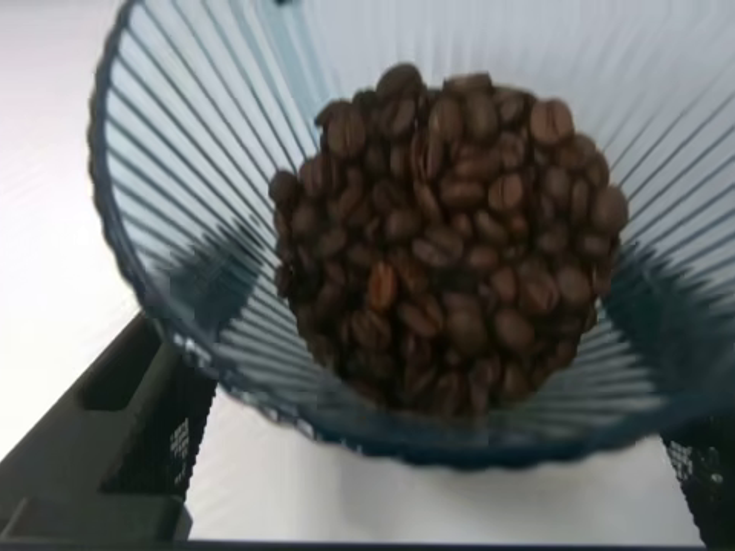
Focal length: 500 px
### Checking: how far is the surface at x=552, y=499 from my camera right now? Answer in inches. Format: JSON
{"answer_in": 5.5}

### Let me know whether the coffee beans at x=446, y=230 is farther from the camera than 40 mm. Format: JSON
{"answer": true}

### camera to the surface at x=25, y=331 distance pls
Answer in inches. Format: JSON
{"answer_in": 6.7}

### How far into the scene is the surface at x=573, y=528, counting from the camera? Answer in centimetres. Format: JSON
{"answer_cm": 13.7}

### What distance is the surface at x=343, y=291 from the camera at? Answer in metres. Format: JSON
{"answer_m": 0.103}

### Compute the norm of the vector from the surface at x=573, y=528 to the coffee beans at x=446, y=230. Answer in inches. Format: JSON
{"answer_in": 3.9}

